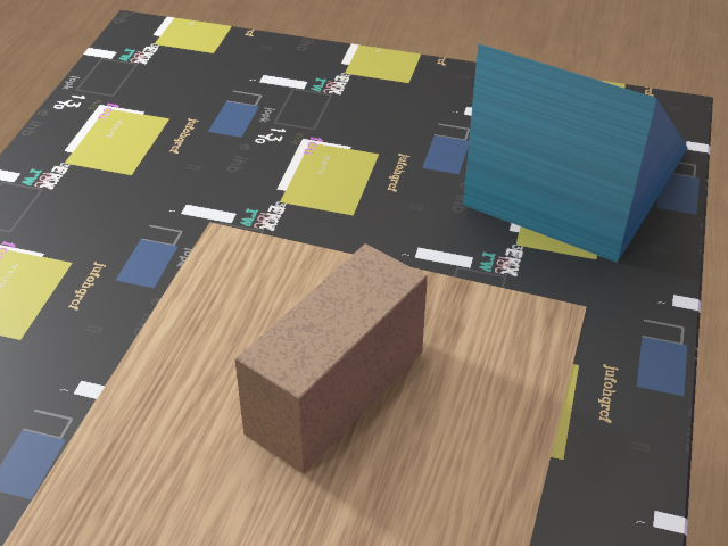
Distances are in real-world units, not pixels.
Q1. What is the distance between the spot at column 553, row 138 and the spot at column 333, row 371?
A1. ~0.246 m

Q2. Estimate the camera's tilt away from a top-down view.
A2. ~46°

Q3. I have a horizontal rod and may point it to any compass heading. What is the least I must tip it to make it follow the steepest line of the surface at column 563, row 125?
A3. ~90°

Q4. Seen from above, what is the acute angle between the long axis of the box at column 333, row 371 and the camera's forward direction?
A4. ~37°

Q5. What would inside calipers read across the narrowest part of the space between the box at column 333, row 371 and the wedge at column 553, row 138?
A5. ~0.145 m

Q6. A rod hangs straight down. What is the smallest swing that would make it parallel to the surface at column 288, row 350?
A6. ~90°

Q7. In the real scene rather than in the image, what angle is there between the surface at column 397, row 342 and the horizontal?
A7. ~90°

